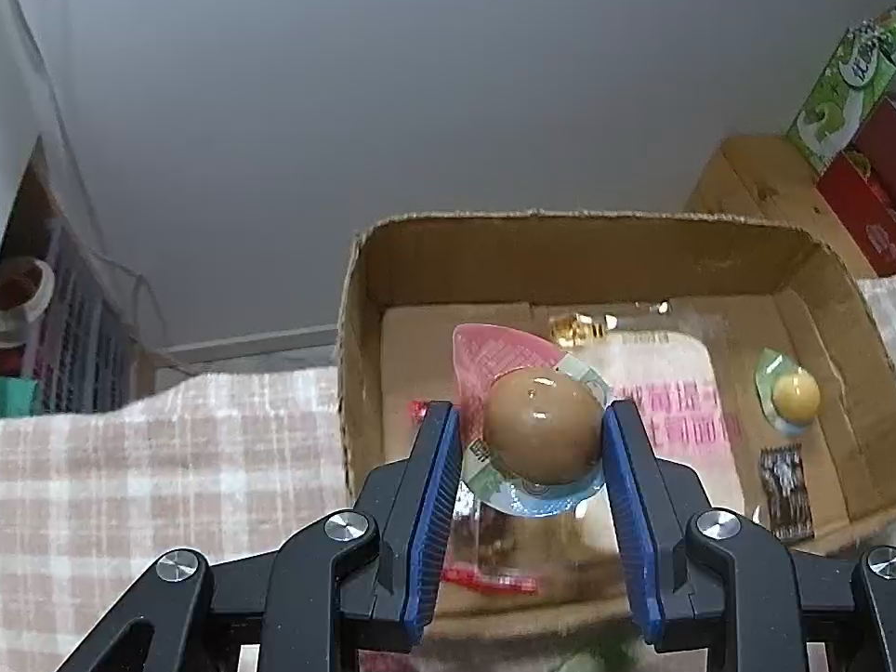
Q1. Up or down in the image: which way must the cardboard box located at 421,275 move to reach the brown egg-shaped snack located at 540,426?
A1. down

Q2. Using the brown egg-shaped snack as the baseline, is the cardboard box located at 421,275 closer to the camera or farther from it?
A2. farther

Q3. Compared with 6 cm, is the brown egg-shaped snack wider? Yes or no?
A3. No.

